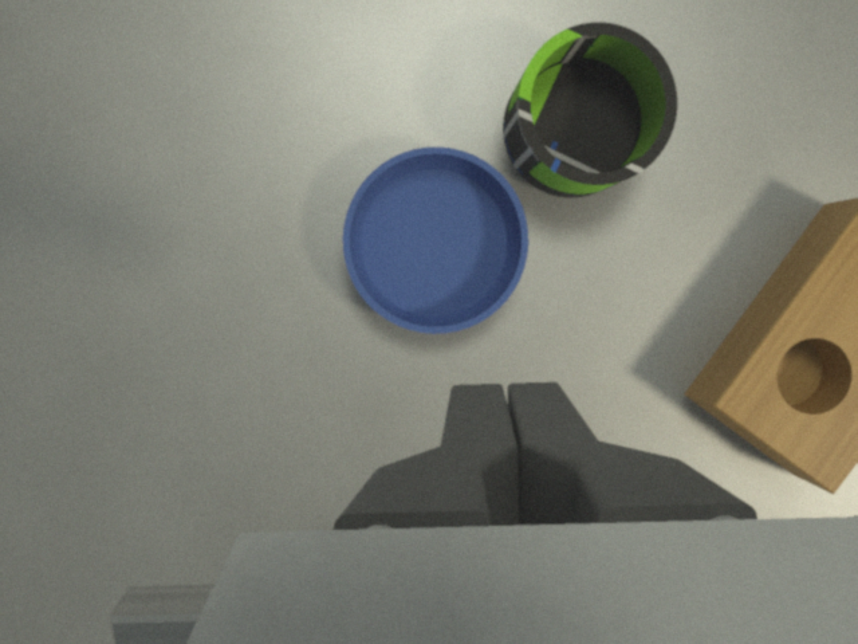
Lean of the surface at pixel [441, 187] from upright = 90 deg
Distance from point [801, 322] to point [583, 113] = 9.3 cm
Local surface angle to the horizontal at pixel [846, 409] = 1 deg
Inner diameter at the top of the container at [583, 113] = 3.9 cm
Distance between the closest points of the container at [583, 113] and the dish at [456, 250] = 0.8 cm
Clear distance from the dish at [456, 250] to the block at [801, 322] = 7.0 cm
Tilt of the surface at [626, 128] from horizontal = 0 deg
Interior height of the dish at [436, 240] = 1.3 cm
